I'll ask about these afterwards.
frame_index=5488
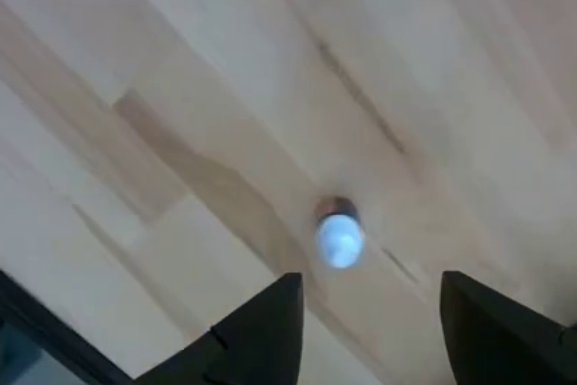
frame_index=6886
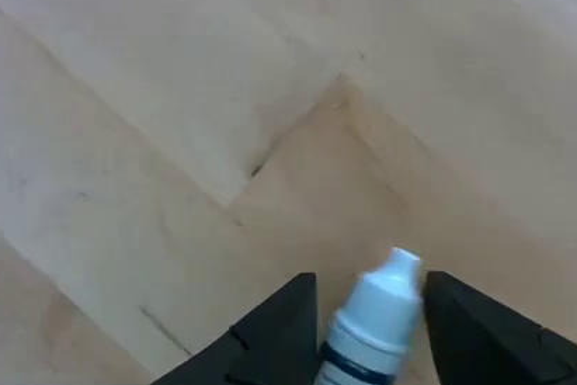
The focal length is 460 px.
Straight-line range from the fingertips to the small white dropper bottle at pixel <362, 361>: 1.7 cm.
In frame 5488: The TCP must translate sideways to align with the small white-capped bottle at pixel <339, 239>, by 1.1 cm to the left.
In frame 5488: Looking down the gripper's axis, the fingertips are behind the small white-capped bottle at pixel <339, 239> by 6.8 cm.
